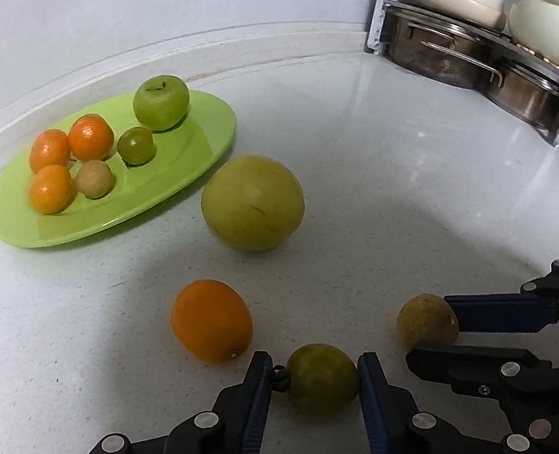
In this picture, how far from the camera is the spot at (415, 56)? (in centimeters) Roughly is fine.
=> It's roughly 47 centimeters from the lens.
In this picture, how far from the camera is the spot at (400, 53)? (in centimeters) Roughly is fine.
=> It's roughly 50 centimeters from the lens.
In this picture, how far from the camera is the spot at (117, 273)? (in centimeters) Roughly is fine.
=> It's roughly 16 centimeters from the lens.
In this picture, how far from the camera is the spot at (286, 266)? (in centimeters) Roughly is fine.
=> It's roughly 17 centimeters from the lens.
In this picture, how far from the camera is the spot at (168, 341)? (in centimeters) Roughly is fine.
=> It's roughly 13 centimeters from the lens.
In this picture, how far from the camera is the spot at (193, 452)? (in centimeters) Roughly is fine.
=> It's roughly 6 centimeters from the lens.
